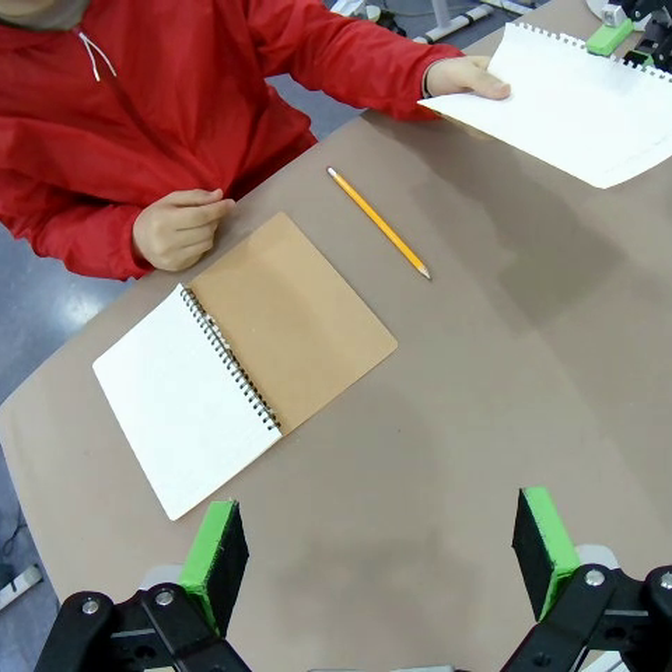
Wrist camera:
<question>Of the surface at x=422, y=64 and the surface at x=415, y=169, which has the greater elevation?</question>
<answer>The surface at x=422, y=64.</answer>
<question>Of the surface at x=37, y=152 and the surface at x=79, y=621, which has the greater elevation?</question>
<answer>The surface at x=79, y=621.</answer>
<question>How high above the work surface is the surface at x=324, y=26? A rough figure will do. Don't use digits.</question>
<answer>Nine centimetres.</answer>
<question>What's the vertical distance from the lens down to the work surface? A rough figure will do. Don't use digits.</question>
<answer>Forty-four centimetres.</answer>
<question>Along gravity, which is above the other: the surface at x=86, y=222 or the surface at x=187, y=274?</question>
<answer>The surface at x=86, y=222.</answer>
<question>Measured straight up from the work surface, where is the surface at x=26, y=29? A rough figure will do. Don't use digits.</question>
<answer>Twenty-seven centimetres.</answer>
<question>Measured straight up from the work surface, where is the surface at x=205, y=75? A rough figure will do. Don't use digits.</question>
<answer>Twelve centimetres.</answer>
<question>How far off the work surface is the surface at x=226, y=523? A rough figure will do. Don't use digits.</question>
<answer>Thirty-two centimetres.</answer>
